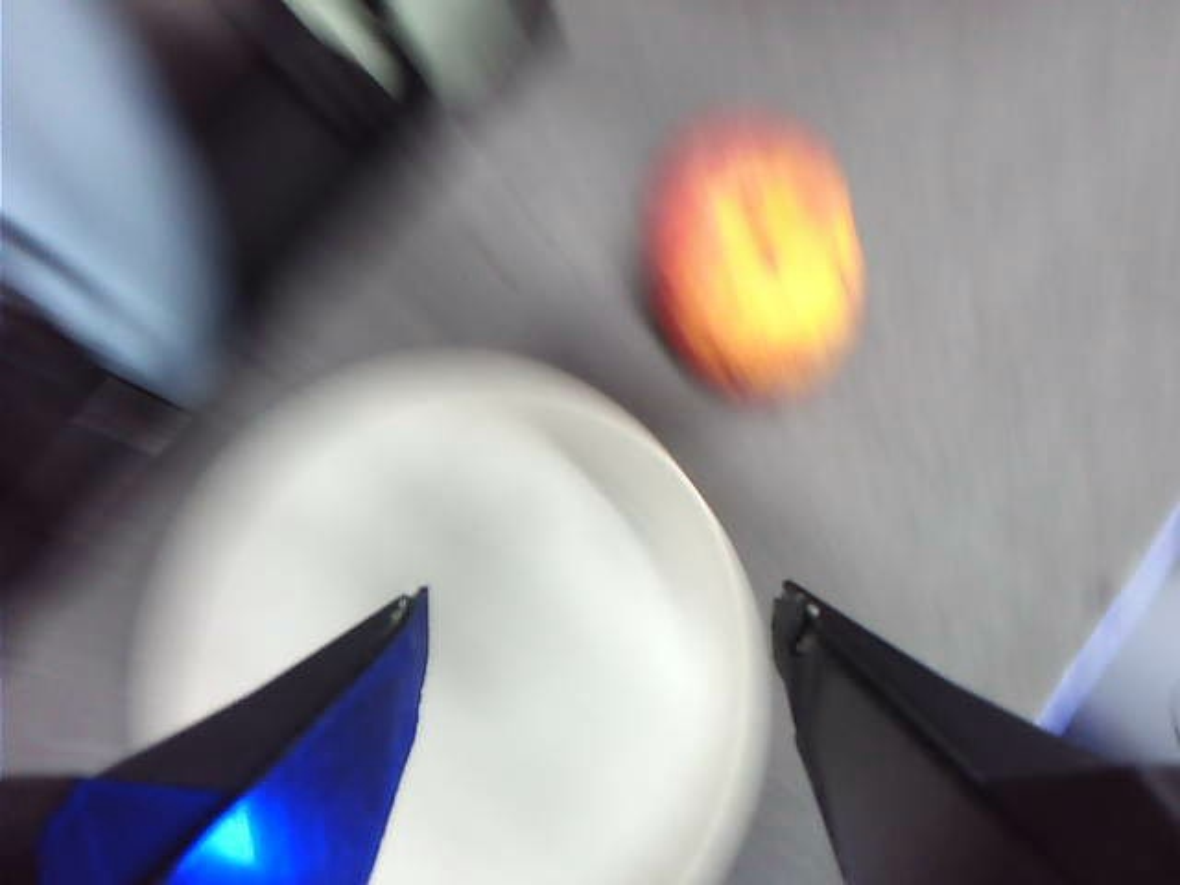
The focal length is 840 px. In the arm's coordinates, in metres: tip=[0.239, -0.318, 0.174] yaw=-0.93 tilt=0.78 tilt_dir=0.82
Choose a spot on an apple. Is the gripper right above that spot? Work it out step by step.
Apple: at (755, 253)
Going straight down, the gripper lands at: (687, 713)
Offset right in the picture ≈ 0.033 m
Offset up in the picture ≈ 0.151 m
Picture right, in the arm's axes = (cos(yaw), sin(yaw)) = (cos(-0.93), sin(-0.93)) = (0.598, -0.802)
Picture up, in the arm's axes = (-sin(yaw), cos(yaw)) = (0.802, 0.598)
Move = offset right * picture right + offset up * picture up = 0.033 * (0.598, -0.802) + 0.151 * (0.802, 0.598) = (0.141, 0.064) m
Target = tip + move = (0.239, -0.318) + (0.141, 0.064) = (0.380, -0.254) m
Distance to move = sqrt(0.141^2 + 0.064^2) = 0.155 m
Lined up (within 0.02 m)? 0.155 >= 0.02, so no
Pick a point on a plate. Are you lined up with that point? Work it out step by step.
Plate: at (460, 607)
Going straight down, the gripper lands at: (687, 713)
Offset right in the picture ≈ -0.080 m
Offset up in the picture ≈ 0.037 m
Picture right, in the arm's axes = (cos(yaw), sin(yaw)) = (cos(-0.93), sin(-0.93)) = (0.598, -0.802)
Picture up, in the arm's axes = (-sin(yaw), cos(yaw)) = (0.802, 0.598)
Move = offset right * picture right + offset up * picture up = -0.080 * (0.598, -0.802) + 0.037 * (0.802, 0.598) = (-0.018, 0.086) m
Target = tip + move = (0.239, -0.318) + (-0.018, 0.086) = (0.221, -0.232) m
Distance to move = sqrt((-0.018)^2 + 0.086^2) = 0.088 m
Lined up (within 0.02 m)? 0.088 >= 0.02, so no
